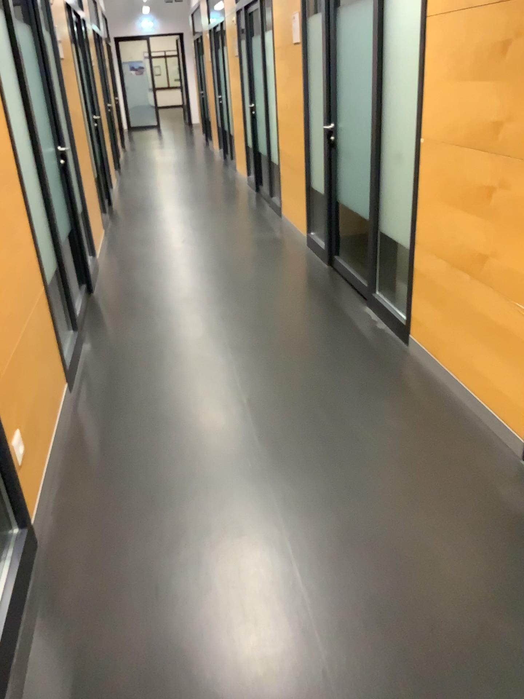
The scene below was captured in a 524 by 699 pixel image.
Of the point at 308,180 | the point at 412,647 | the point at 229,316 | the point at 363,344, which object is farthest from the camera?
the point at 308,180

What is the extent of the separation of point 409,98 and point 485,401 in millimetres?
1490

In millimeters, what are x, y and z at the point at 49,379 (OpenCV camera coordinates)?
(-795, 141, 2199)

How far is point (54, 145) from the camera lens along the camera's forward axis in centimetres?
364

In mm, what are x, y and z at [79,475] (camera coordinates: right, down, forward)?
(-721, 528, 2324)

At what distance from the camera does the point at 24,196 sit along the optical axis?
7.71ft

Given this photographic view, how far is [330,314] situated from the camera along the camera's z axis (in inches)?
145

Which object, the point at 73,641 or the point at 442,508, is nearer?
the point at 73,641

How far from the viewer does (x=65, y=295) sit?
3.29 m

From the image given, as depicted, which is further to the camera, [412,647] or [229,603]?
[229,603]

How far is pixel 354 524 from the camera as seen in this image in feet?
6.49

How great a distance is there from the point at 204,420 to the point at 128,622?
107cm

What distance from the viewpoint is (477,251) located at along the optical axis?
7.74 feet

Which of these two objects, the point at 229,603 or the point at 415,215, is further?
the point at 415,215

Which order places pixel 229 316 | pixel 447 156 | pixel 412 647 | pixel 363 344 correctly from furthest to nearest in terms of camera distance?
pixel 229 316, pixel 363 344, pixel 447 156, pixel 412 647

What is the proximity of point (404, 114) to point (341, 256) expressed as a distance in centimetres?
180

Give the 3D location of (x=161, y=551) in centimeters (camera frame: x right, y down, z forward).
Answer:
(-33, 69, 192)

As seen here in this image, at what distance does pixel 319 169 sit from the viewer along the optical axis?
4.73m

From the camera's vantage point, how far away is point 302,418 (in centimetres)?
261

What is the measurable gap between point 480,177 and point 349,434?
3.76 feet

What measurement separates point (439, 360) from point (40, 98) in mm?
2714

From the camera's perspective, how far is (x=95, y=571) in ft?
6.11

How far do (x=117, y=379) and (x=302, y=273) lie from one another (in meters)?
1.88
